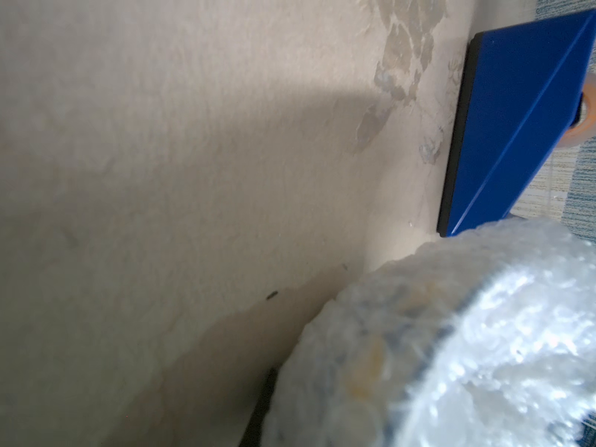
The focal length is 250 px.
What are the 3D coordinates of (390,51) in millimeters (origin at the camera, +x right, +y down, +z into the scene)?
(40, -70, 105)

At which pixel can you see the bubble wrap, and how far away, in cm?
(500, 329), 7.2 cm

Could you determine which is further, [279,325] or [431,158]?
[431,158]

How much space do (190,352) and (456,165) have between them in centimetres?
22.0

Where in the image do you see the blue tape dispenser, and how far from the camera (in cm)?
[518, 116], 17.6 cm

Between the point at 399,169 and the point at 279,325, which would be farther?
the point at 399,169

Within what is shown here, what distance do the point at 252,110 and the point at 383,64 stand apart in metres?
0.07

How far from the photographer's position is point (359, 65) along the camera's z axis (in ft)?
0.30

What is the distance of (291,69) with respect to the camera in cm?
7.2

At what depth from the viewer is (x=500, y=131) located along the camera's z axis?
0.18 meters

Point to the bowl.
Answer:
(371, 357)

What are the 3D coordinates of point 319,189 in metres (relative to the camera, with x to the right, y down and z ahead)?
(0.008, -0.012, 0.091)

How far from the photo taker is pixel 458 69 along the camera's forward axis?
16.8 cm

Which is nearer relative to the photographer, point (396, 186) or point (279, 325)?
point (279, 325)

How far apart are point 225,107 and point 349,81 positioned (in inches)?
2.07

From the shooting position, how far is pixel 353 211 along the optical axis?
111 mm

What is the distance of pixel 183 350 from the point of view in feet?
0.22

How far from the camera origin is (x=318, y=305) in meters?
0.11

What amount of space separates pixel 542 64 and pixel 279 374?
0.801ft

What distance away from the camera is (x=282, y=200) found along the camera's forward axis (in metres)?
0.08
